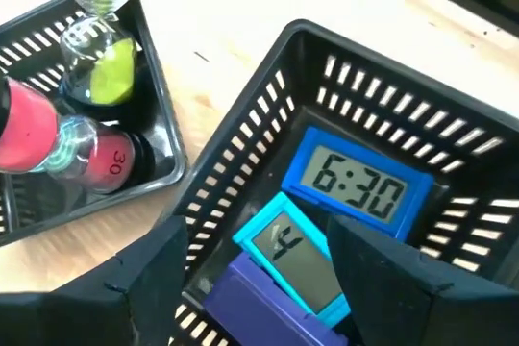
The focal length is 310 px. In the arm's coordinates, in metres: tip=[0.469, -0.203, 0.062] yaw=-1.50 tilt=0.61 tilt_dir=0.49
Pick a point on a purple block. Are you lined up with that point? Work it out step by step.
Purple block: at (256, 303)
Going straight down, the gripper lands at: (281, 227)
Gap right in the image ≈ -0.009 m
Gap up in the image ≈ -0.033 m
Image right, in the arm's axes = (cos(yaw), sin(yaw)) = (cos(-1.50), sin(-1.50)) = (0.071, -0.997)
Image up, in the arm's axes = (-sin(yaw), cos(yaw)) = (0.997, 0.071)
Move = gap right × image right + gap up × image up = -0.009 × (0.071, -0.997) + (-0.033) × (0.997, 0.071) = (-0.034, 0.007) m
Goal = tip + move = (0.469, -0.203) + (-0.034, 0.007) = (0.435, -0.196) m
Distance to move = √((-0.034)² + 0.007²) = 0.035 m
Lined up (within 0.02 m)? 0.035 ≥ 0.02, so no
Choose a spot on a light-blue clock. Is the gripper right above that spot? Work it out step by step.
Light-blue clock: at (290, 252)
Going straight down, the gripper lands at: (281, 227)
Gap right in the image ≈ 0.004 m
Gap up in the image ≈ -0.012 m
Image right, in the arm's axes = (cos(yaw), sin(yaw)) = (cos(-1.50), sin(-1.50)) = (0.071, -0.997)
Image up, in the arm's axes = (-sin(yaw), cos(yaw)) = (0.997, 0.071)
Move = gap right × image right + gap up × image up = 0.004 × (0.071, -0.997) + (-0.012) × (0.997, 0.071) = (-0.012, -0.005) m
Goal = tip + move = (0.469, -0.203) + (-0.012, -0.005) = (0.457, -0.208) m
Distance to move = √((-0.012)² + (-0.005)²) = 0.013 m
Lined up (within 0.02 m)? 0.013 < 0.02, so yes
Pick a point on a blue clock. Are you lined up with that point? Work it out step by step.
Blue clock: at (361, 192)
Going straight down, the gripper lands at: (281, 227)
Gap right in the image ≈ 0.038 m
Gap up in the image ≈ 0.016 m
Image right, in the arm's axes = (cos(yaw), sin(yaw)) = (cos(-1.50), sin(-1.50)) = (0.071, -0.997)
Image up, in the arm's axes = (-sin(yaw), cos(yaw)) = (0.997, 0.071)
Move = gap right × image right + gap up × image up = 0.038 × (0.071, -0.997) + 0.016 × (0.997, 0.071) = (0.019, -0.037) m
Goal = tip + move = (0.469, -0.203) + (0.019, -0.037) = (0.488, -0.240) m
Distance to move = √(0.019² + (-0.037)²) = 0.042 m
Lined up (within 0.02 m)? 0.042 ≥ 0.02, so no
